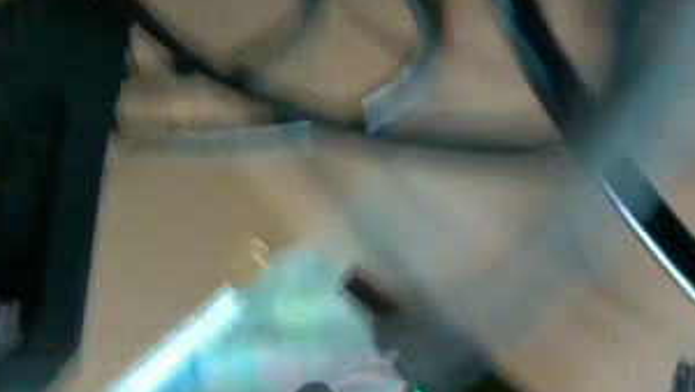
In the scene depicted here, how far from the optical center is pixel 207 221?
3.157ft

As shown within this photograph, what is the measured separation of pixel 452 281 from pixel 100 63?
16.5 cm

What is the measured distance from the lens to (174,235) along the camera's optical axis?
37.48 inches

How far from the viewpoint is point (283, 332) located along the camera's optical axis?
1.022m

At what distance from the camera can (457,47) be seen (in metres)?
0.122

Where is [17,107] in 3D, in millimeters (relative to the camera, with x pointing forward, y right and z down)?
(141, -56, -15)

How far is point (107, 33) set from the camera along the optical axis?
145mm

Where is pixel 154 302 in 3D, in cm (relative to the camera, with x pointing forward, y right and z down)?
(95.7, -22.4, 12.6)

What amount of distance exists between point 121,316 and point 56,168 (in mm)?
840

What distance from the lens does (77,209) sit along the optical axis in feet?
0.498

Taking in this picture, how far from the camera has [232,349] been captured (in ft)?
3.294

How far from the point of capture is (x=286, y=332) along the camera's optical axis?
1024mm

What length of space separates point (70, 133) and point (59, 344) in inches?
1.66

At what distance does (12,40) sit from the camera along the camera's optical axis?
0.457ft

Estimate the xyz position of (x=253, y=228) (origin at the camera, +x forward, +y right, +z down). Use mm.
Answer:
(984, -112, 40)
